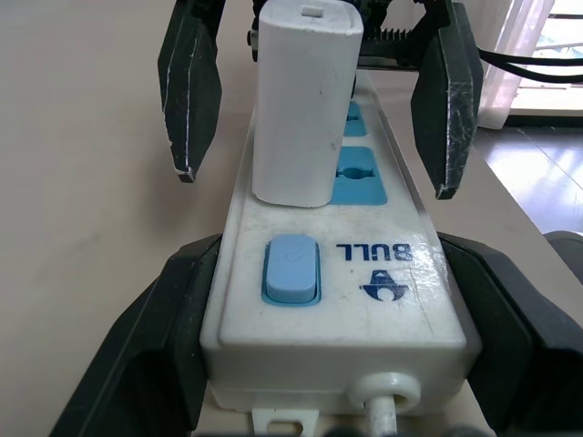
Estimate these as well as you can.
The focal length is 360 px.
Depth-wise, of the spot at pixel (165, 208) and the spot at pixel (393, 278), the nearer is the spot at pixel (393, 278).
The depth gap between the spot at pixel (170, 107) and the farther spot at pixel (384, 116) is 5 cm.
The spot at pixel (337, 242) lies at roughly 9 cm from the camera.
